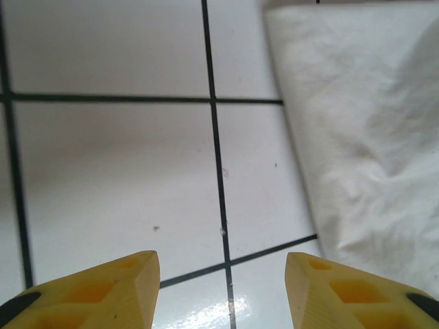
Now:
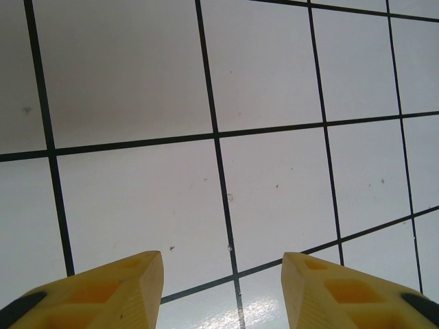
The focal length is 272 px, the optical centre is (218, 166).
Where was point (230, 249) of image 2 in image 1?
[222, 232]
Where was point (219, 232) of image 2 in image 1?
[211, 212]
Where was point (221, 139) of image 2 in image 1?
[218, 106]
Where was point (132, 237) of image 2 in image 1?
[108, 212]
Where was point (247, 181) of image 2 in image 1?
[244, 156]
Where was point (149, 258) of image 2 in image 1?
on the gripper
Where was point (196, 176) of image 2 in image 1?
[189, 145]
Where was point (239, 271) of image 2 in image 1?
[231, 258]
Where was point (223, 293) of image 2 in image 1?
[214, 282]
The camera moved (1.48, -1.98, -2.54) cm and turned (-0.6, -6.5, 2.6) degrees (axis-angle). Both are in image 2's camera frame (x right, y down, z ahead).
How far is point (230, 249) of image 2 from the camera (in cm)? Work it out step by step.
Same point in image 1: (222, 232)
Lens distortion: small
Without the rotation = (222, 232) rotated by (0.6, 6.5, -2.6) degrees = (256, 229)
Shift in x = 256 - 230 = 26 px
Pixels from centre = 256 - 218 = 38 px
Depth = (focal length * move right - pixels from centre * move ahead) / shift = (272 * 1.48 - 38 * (-2.54)) / 26 = (402.56 - (-96.52)) / 26 = 499.08 / 26 = 19.2 cm
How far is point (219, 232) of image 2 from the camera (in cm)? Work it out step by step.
Same point in image 1: (211, 212)
Lens distortion: small
Without the rotation = (211, 212) rotated by (0.6, 6.5, -2.6) degrees = (244, 209)
Shift in x = 244 - 219 = 25 px
Pixels from centre = 244 - 218 = 26 px
Depth = (focal length * move right - pixels from centre * move ahead) / shift = (272 * 1.48 - 26 * (-2.54)) / 25 = (402.56 - (-66.04)) / 25 = 468.6 / 25 = 18.7 cm
